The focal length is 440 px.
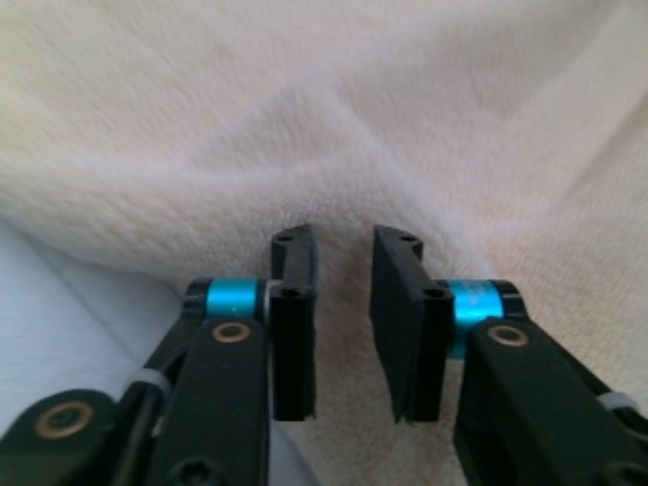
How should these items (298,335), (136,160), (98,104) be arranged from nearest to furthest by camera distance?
(298,335)
(136,160)
(98,104)

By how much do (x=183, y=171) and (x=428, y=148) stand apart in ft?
0.287

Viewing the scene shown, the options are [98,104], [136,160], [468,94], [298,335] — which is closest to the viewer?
[298,335]

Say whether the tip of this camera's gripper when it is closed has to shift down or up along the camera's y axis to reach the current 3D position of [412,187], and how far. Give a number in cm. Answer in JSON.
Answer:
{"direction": "up", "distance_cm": 2.4}

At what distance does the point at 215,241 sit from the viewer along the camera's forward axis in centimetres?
10.4

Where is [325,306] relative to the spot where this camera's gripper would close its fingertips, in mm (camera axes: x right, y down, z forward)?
(-3, 8, -8)

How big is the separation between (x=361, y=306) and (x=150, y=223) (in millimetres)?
54

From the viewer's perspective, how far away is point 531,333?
0.074 meters

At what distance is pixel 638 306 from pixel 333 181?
0.299 ft

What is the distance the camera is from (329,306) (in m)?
0.106

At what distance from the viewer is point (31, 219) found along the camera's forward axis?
0.376 feet

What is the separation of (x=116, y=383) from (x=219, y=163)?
6.8cm

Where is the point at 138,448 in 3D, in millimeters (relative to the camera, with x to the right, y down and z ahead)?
(-23, 26, 54)

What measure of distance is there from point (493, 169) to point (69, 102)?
15.6 cm

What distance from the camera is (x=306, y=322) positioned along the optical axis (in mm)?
76

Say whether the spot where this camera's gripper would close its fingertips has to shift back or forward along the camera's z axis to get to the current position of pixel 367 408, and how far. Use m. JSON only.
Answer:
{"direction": "back", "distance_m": 0.019}

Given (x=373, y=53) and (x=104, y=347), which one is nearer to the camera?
(x=104, y=347)

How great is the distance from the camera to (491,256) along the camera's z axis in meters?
0.130

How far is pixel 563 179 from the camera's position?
0.545ft

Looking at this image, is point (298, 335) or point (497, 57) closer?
point (298, 335)

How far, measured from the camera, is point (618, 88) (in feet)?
0.644

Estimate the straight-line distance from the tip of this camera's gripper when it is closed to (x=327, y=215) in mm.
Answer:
15

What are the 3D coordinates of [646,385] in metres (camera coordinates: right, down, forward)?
(0.078, 0.035, 0.111)

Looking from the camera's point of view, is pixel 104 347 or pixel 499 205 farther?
pixel 499 205

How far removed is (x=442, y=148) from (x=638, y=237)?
0.223 ft

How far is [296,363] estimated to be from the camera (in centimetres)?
7.6

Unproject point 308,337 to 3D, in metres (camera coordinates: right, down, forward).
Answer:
(-0.003, 0.016, 0.077)
